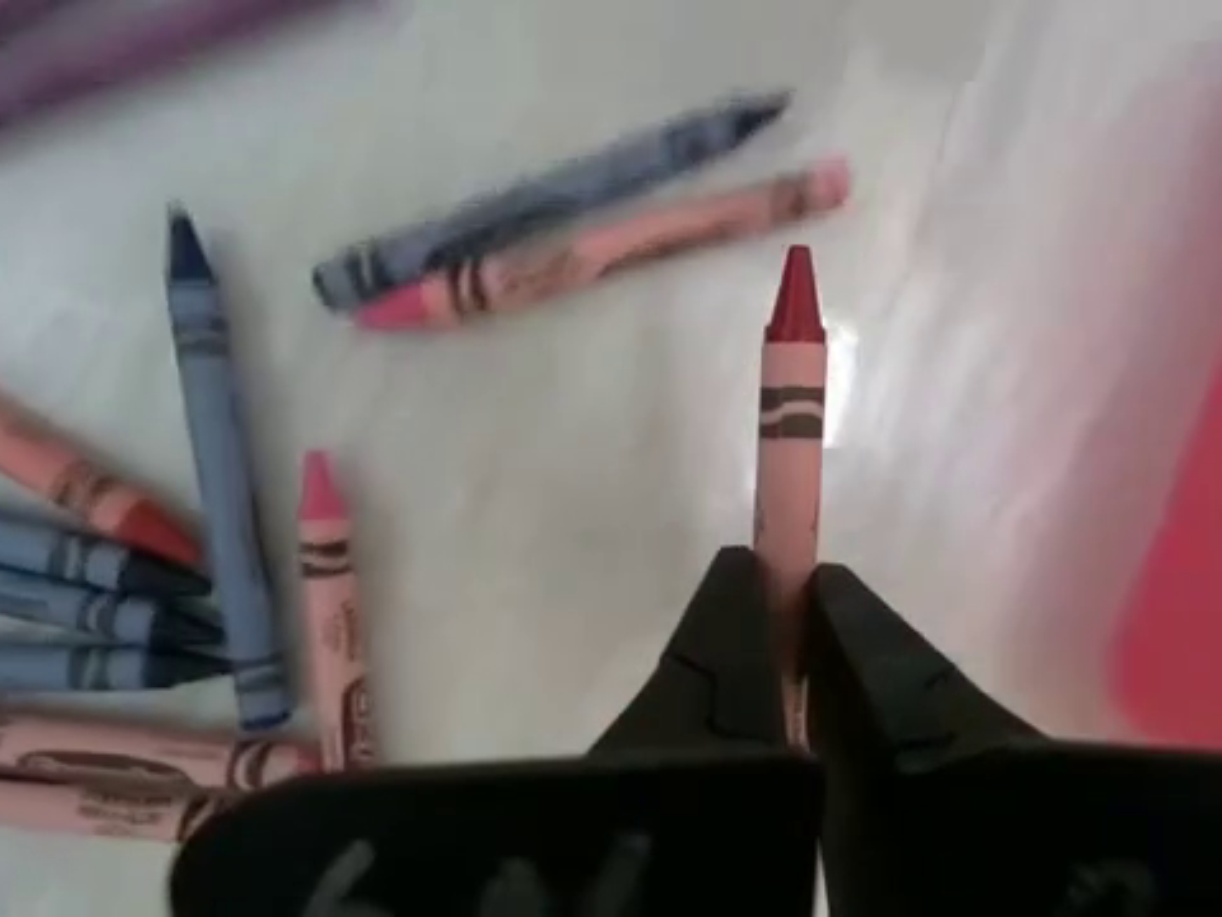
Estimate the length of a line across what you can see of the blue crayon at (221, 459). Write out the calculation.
True size ≈ 9.0 cm
Edges: (179, 209), (267, 727)
Size in the image = √((267 − 179)² + (727 − 209)²) = 525 px
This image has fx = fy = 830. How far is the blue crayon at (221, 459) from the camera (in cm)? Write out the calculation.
Distance = focal length × true size ÷ size in the image = 830 × 9.0 ÷ 525 = 14.2 cm
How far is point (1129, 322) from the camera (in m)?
0.17
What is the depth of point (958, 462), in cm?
16.8
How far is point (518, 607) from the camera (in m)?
0.15
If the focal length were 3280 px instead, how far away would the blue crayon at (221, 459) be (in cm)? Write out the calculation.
Distance = focal length × true size ÷ size in the image = 3280 × 9.0 ÷ 525 = 56.2 cm
